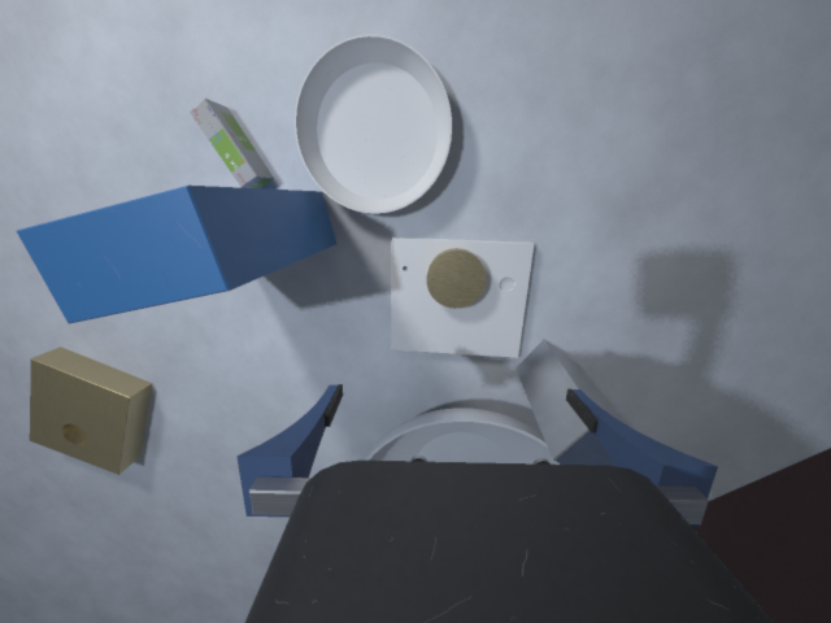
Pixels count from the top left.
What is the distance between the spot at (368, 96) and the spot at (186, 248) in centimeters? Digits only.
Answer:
18.3
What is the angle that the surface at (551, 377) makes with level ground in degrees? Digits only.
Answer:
90
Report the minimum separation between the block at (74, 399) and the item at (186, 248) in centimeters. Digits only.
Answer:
18.3
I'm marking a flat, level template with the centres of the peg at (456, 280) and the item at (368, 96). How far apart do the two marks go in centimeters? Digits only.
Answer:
12.7
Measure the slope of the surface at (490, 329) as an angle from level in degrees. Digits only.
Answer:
0
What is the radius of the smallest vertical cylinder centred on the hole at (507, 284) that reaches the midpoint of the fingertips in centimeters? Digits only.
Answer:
5.0
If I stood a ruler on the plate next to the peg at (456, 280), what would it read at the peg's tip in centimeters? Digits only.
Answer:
1.3
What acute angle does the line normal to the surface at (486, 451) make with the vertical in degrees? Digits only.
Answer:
0
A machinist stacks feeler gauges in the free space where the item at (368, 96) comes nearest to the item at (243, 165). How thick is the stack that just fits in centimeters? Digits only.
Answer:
3.6
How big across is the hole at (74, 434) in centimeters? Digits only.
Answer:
2.7
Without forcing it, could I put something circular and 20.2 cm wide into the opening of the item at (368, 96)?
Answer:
no
